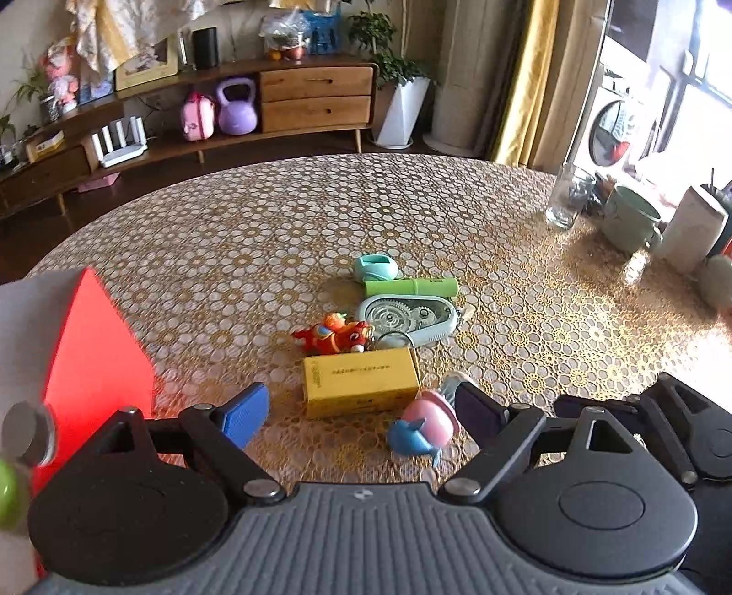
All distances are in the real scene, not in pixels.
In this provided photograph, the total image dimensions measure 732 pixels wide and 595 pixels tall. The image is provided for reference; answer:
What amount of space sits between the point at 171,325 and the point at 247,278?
0.08 m

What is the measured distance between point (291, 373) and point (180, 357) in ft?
0.30

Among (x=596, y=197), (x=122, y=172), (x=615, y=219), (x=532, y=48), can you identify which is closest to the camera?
(x=615, y=219)

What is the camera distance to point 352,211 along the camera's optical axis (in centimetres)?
37.5

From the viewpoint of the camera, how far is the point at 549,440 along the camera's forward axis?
0.269 feet

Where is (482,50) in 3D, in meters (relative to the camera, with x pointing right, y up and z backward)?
(0.558, 1.187, -1.201)

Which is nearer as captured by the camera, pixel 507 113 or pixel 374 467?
pixel 374 467

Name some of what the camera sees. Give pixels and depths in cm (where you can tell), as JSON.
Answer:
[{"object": "desk", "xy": [595, 293], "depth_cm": 31.8}, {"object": "window", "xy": [686, 68]}, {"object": "yellow box", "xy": [361, 381], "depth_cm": 20.0}]

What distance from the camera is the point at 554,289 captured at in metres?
0.32

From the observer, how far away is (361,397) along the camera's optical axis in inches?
7.77

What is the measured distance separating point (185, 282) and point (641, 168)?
2906mm

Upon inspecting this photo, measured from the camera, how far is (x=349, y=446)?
20.3 cm

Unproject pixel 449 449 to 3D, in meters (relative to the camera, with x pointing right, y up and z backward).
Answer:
(0.056, -0.094, -0.204)

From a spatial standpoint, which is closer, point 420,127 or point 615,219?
point 615,219

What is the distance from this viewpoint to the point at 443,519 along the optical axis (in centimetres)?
5.0

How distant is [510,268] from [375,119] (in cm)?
146.3

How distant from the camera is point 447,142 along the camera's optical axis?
5.377ft

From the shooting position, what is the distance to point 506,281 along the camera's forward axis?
0.32 m
